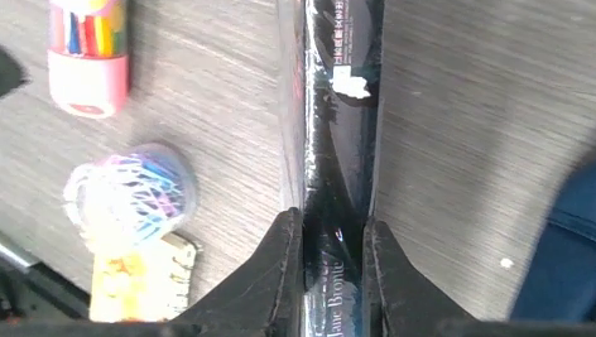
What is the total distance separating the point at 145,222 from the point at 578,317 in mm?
236

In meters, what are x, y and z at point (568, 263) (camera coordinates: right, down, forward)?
(0.111, 0.039, 0.215)

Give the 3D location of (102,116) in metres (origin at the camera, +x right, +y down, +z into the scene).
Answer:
(-0.120, -0.032, 0.349)

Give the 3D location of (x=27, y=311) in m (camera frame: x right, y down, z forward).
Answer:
(-0.220, 0.117, 0.465)

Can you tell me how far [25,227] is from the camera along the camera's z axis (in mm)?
460

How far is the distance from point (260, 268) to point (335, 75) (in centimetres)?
4.5

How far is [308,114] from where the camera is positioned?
0.407 feet

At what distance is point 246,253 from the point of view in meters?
0.351

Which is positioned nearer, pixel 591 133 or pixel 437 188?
pixel 591 133

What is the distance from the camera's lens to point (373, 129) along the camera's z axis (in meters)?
0.126

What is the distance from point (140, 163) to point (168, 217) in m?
0.036

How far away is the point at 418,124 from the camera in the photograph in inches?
10.67

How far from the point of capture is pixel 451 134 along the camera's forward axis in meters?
0.264

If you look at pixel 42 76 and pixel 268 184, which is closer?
pixel 268 184

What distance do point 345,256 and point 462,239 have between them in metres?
0.158

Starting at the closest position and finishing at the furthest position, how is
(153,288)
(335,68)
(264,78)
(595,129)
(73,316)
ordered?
1. (335,68)
2. (595,129)
3. (264,78)
4. (153,288)
5. (73,316)

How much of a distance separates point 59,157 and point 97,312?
0.119 meters

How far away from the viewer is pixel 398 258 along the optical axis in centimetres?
10.8

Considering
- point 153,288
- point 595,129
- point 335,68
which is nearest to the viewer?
point 335,68

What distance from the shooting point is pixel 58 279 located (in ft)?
1.489

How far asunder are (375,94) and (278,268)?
46 mm

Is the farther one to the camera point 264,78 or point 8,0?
point 8,0

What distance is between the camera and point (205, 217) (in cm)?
36.0
